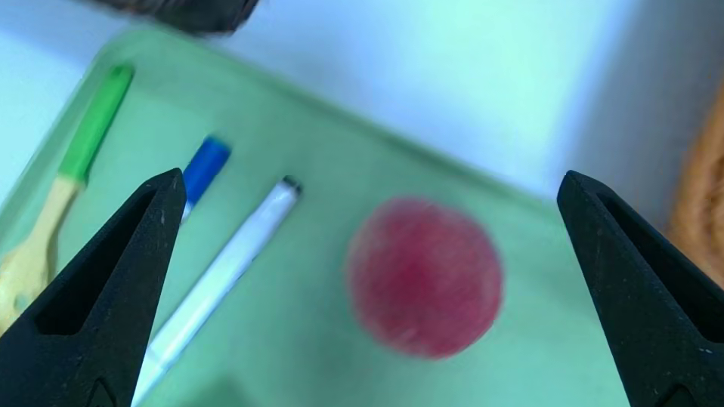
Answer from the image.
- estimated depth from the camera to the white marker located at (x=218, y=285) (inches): 10
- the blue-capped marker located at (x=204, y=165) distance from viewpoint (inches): 10
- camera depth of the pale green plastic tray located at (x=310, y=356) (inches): 10
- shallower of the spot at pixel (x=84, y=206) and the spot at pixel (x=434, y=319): spot at pixel (x=434, y=319)
